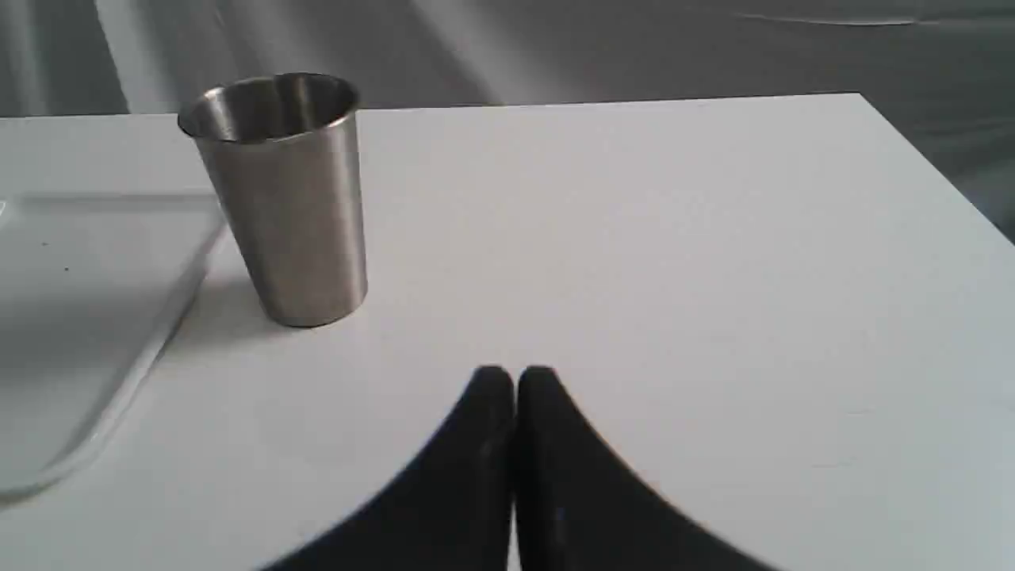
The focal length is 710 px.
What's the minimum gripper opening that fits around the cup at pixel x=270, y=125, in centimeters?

Around 7.0 cm across.

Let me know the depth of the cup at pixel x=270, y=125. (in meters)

0.387 m, roughly.

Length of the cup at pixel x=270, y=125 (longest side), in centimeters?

Around 13.6 cm, longest side.

